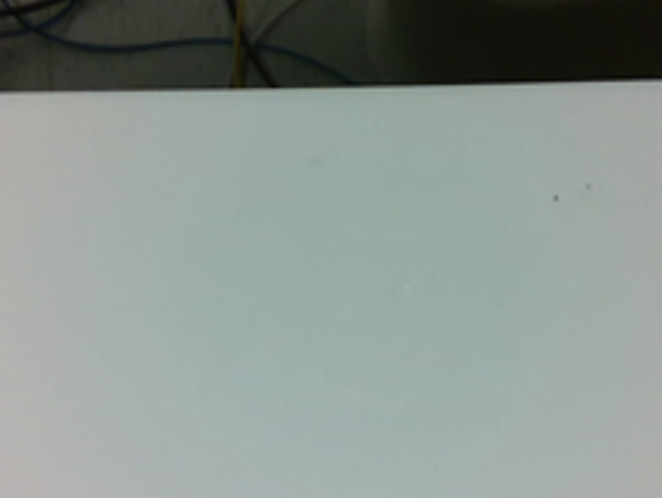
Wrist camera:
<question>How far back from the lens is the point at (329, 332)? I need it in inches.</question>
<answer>12.3 inches.</answer>
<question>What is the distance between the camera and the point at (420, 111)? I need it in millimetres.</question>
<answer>314 millimetres.</answer>
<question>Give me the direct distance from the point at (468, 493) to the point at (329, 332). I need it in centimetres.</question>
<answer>6.9 centimetres.</answer>
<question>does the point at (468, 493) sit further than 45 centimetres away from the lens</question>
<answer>No.</answer>
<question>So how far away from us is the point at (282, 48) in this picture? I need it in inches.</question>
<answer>50.6 inches.</answer>
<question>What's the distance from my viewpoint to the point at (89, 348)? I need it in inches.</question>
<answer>12.3 inches.</answer>
